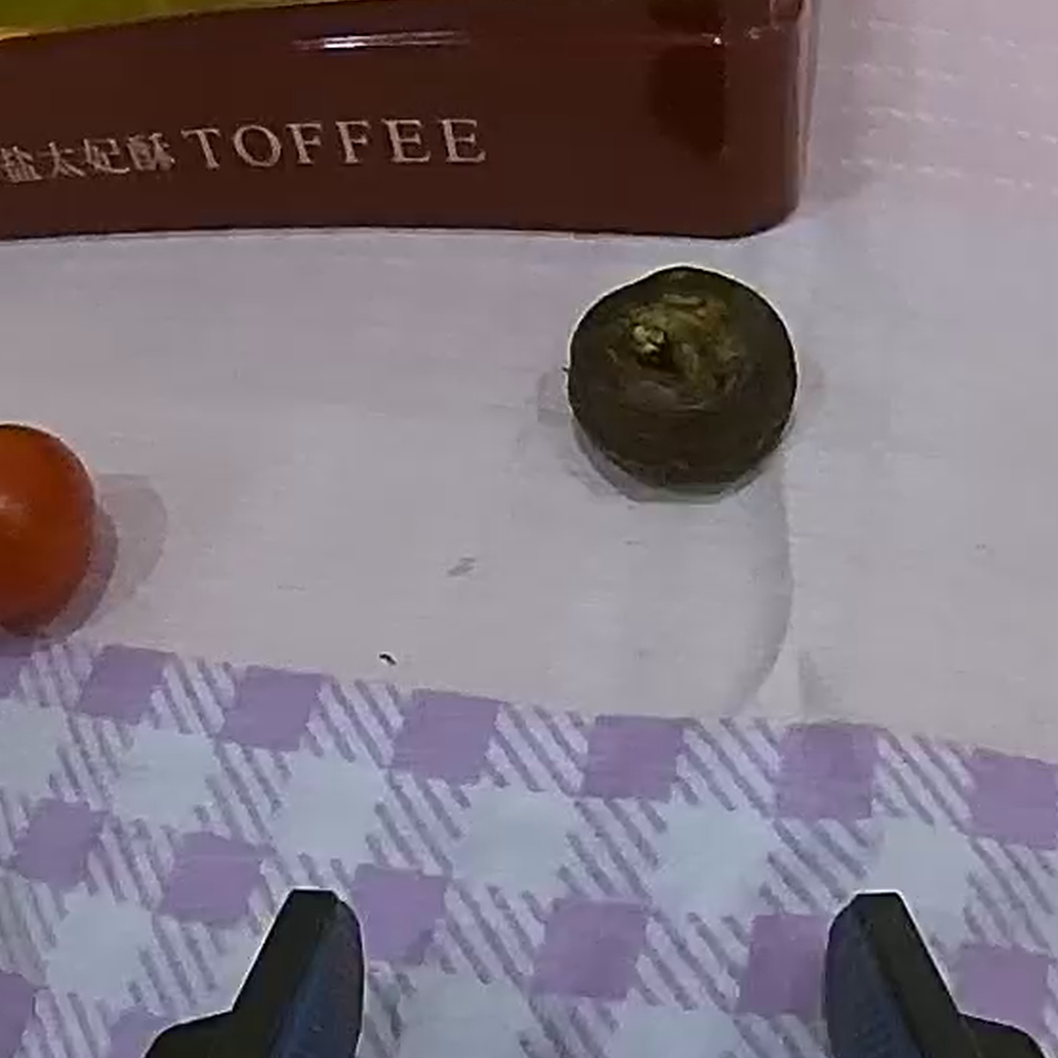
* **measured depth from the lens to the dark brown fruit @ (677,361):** 16.3cm.
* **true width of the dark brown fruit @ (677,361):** 3.3cm.
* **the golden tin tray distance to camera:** 19.0cm.
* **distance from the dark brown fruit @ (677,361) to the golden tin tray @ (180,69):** 11.2cm.
